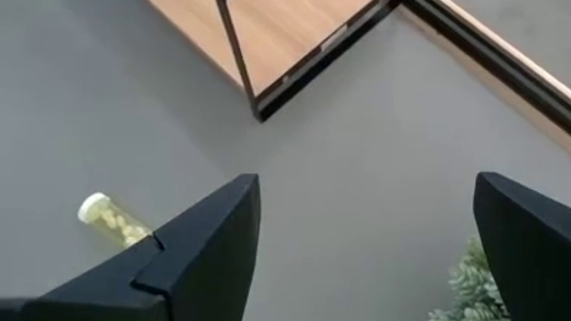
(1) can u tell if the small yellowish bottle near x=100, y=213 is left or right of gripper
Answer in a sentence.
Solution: Measured against the claw, the small yellowish bottle near x=100, y=213 lies left.
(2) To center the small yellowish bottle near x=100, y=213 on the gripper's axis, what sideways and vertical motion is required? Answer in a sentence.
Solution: To center the small yellowish bottle near x=100, y=213 on the tool axis, the gripper moves 0.206 m to the left and 0.154 m down.
